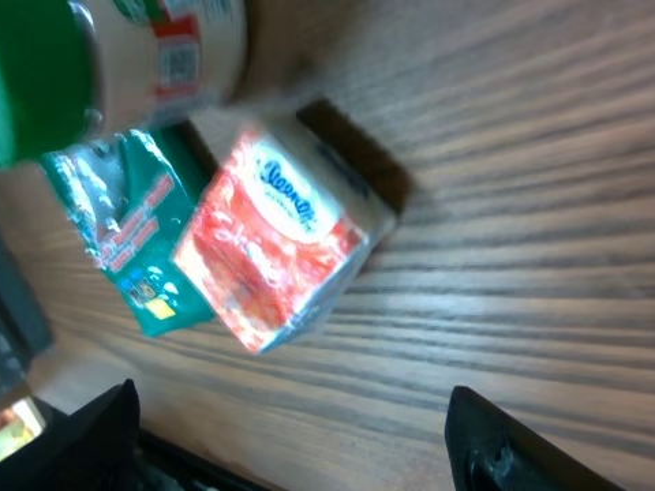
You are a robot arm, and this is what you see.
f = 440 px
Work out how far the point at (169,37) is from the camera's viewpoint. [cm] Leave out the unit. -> 12.2
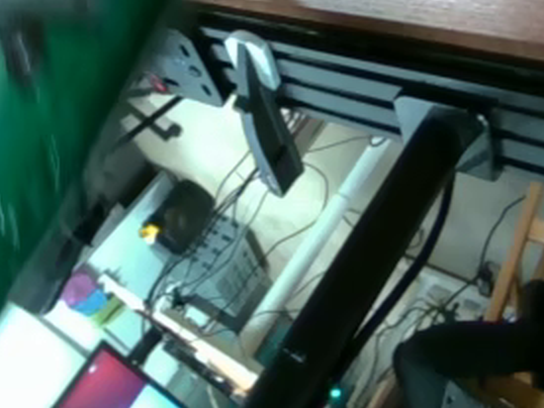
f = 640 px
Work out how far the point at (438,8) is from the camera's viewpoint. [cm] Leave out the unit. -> 28.6
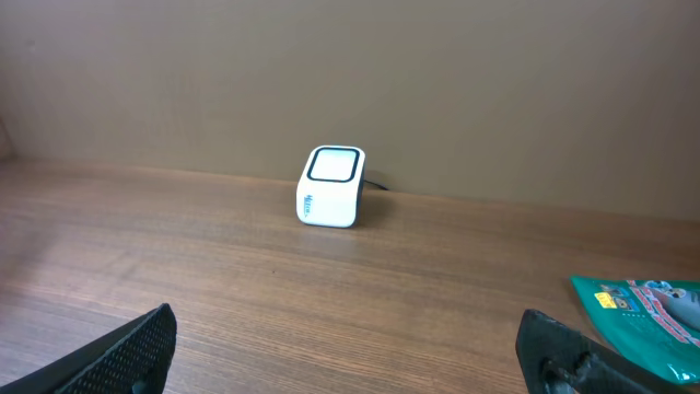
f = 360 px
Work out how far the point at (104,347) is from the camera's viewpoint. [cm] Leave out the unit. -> 7.0
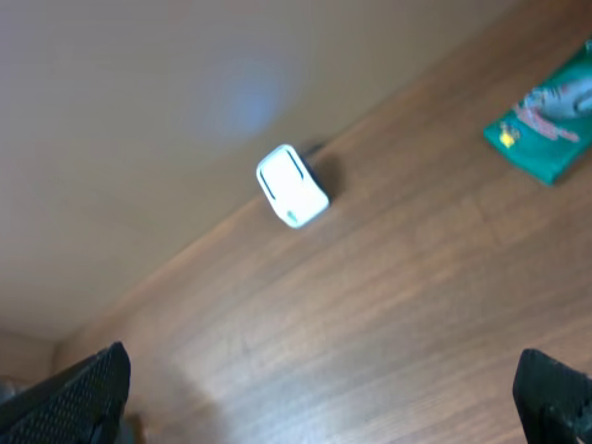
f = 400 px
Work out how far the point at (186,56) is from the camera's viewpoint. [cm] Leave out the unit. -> 63.3
